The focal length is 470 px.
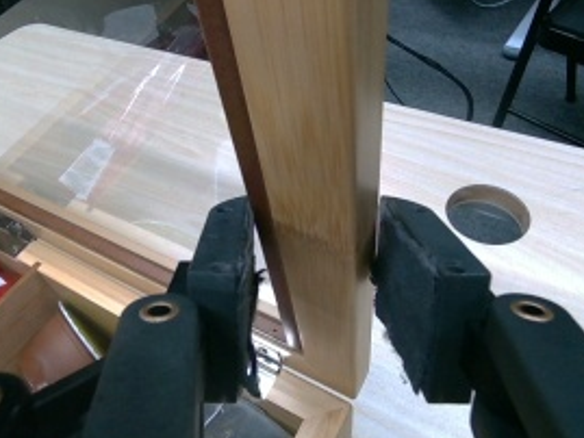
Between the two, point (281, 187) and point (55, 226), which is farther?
point (55, 226)

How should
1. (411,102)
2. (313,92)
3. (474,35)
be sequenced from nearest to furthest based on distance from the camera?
(313,92) → (411,102) → (474,35)

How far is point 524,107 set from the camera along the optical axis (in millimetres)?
1337

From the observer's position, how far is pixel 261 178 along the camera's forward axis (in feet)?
0.292

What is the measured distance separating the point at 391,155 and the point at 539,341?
0.959 ft

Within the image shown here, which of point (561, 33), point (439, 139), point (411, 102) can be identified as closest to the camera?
point (439, 139)

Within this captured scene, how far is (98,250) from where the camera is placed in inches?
7.88

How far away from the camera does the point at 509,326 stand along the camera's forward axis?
0.065m

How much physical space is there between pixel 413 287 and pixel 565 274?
9.18 inches

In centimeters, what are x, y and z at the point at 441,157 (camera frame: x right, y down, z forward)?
(10.6, -4.4, 33.8)

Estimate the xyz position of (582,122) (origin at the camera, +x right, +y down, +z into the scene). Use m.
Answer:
(0.778, -0.260, 1.278)

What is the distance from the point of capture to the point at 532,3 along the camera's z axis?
5.541 ft

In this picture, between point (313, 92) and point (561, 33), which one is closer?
point (313, 92)

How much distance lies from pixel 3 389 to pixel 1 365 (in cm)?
18.3

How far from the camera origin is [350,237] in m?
0.088

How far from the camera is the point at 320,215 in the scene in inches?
3.47

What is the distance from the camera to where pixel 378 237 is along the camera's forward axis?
0.321ft

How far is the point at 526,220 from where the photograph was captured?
300mm

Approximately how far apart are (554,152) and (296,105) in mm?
318

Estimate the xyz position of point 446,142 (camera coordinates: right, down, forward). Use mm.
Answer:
(113, -57, 349)

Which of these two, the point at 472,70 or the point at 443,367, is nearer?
the point at 443,367

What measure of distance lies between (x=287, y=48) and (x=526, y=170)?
0.303m

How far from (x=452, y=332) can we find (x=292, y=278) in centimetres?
4.5
